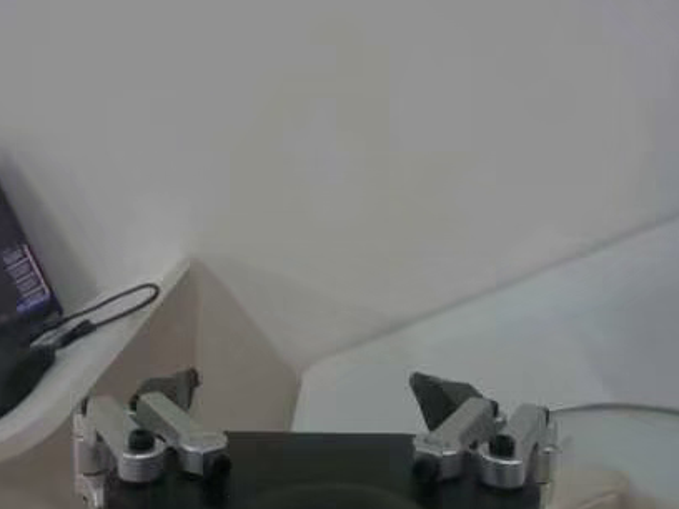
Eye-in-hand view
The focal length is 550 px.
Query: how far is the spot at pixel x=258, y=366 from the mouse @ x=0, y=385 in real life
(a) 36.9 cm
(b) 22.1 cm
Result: a
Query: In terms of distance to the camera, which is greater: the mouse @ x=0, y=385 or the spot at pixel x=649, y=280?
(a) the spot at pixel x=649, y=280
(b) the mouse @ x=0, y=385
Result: a
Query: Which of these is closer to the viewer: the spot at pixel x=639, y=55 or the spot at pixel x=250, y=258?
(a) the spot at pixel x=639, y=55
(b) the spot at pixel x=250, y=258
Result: a
